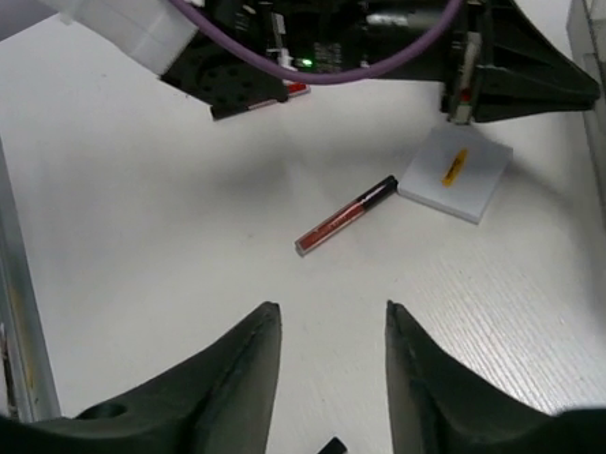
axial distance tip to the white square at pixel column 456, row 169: 266 mm.
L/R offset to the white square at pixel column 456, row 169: Right by 91 mm.
